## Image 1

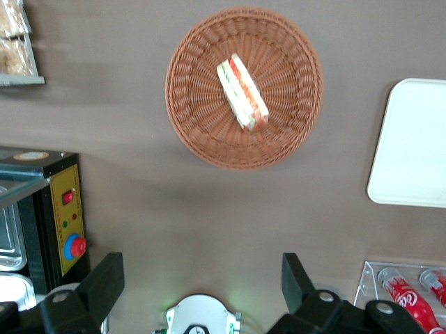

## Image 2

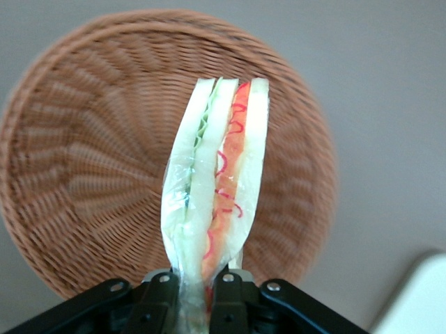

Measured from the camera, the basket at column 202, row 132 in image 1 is fifty-seven centimetres away.
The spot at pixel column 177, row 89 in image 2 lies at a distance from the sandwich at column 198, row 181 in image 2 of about fifteen centimetres.
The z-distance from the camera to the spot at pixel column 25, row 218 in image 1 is fifty-one centimetres.
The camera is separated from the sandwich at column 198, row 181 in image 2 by thirteen centimetres.
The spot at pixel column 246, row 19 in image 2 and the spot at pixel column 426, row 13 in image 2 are seventeen centimetres apart.
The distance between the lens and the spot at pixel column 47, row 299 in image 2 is thirty-one centimetres.
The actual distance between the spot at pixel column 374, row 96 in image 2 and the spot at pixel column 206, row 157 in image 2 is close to twenty-two centimetres.
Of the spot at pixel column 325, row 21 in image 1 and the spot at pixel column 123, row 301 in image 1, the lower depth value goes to the spot at pixel column 325, row 21 in image 1.
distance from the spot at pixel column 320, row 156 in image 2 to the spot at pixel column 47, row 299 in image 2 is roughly thirty-four centimetres
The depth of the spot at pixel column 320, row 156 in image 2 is twenty-three centimetres.
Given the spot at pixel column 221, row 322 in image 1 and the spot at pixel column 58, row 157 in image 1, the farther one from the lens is the spot at pixel column 221, row 322 in image 1.
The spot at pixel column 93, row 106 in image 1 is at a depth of fifty-eight centimetres.
